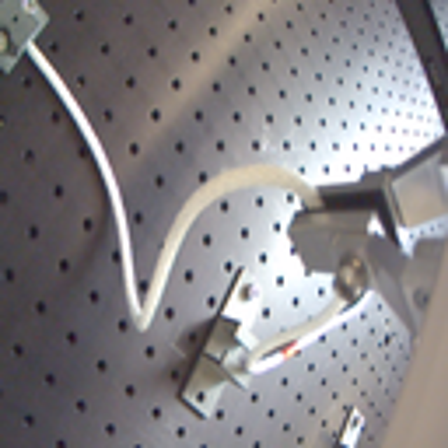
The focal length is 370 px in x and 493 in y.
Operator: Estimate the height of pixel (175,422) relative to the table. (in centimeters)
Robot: 0.0 cm
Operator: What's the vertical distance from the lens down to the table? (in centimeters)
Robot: 23.3 cm
